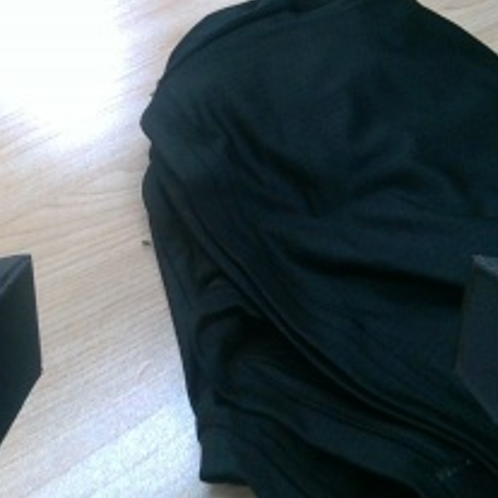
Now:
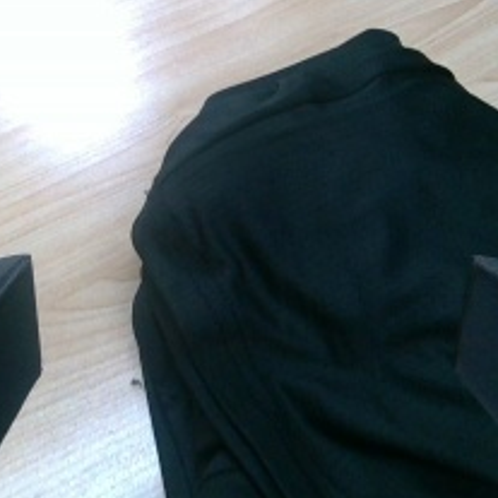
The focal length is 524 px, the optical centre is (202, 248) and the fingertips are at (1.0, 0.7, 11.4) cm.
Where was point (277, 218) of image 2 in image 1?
[261, 99]
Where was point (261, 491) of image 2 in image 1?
[248, 298]
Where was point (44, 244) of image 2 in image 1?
[65, 146]
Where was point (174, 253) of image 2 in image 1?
[175, 130]
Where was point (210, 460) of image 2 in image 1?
[208, 284]
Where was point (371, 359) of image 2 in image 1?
[340, 209]
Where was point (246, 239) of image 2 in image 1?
[235, 116]
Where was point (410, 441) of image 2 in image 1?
[368, 258]
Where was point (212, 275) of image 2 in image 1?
[208, 144]
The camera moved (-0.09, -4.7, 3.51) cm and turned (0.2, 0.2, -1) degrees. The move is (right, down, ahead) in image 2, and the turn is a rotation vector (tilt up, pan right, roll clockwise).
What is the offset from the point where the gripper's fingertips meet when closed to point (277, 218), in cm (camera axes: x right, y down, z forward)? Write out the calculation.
Match in image 1: (261, 99)
Lens distortion: small
Without the rotation = (261, 99) rotated by (-0.2, -0.2, 1) degrees = (262, 102)
Shift in y = 102 − 218 = -116 px
Pixels from centre = 102 − 248 = -146 px
Depth = (focal length × move down − pixels from centre × move ahead) ÷ shift = (524 × (-4.7) − (-146) × 3.51) ÷ (-116) = (-2462.8 − (-512.46)) ÷ (-116) = -1950.34 ÷ (-116) = 16.8 cm
Right of the camera = (x − centre x) × depth ÷ focal length = (277 − 202) × 16.8 ÷ 524 = 2.4 cm
Down from the camera = (y − centre y) × depth ÷ focal length = (218 − 248) × 16.8 ÷ 524 = -1.0 cm
Offset = (right, down, depth) − fingertips = (2.4, -1.0, 16.8) − (1.0, 0.7, 11.4) = (1.4, -1.7, 5.4) cm
Between the fingers? no
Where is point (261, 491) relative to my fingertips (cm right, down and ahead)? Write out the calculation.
Match in image 1: (248, 298)
Lens distortion: small
Without the rotation = (248, 298) rotated by (-0.2, -0.2, 1) degrees = (245, 301)
Shift in y = 301 − 491 = -190 px
Pixels from centre = 301 − 248 = 53 px
Depth = (focal length × move down − pixels from centre × move ahead) ÷ shift = (524 × (-4.7) − 53 × 3.51) ÷ (-190) = (-2462.8 − 186.03) ÷ (-190) = -2648.83 ÷ (-190) = 13.9 cm
Right of the camera = (x − centre x) × depth ÷ focal length = (261 − 202) × 13.9 ÷ 524 = 1.6 cm
Down from the camera = (y − centre y) × depth ÷ focal length = (491 − 248) × 13.9 ÷ 524 = 6.4 cm
Offset = (right, down, depth) − fingertips = (1.6, 6.4, 13.9) − (1.0, 0.7, 11.4) = (0.6, 5.7, 2.5) cm
Between the fingers? no
